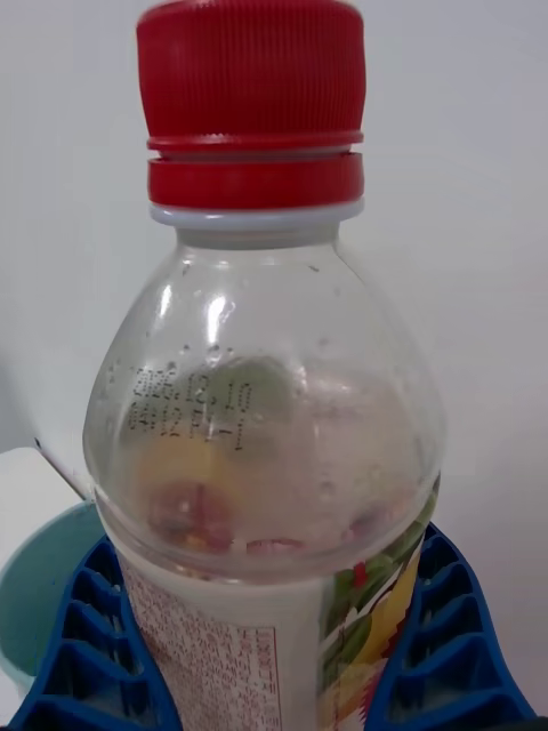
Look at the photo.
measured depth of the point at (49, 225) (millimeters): 514
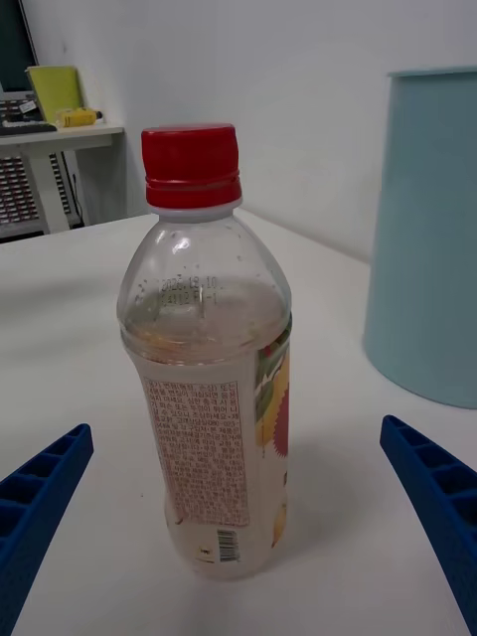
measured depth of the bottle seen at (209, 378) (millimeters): 132
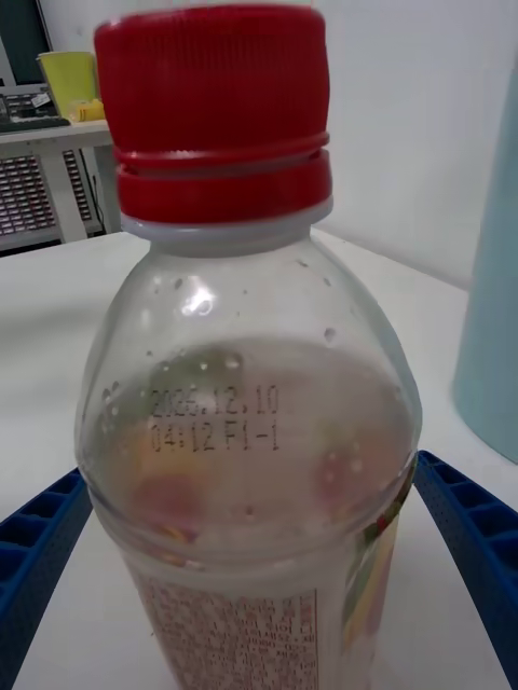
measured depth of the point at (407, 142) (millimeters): 463
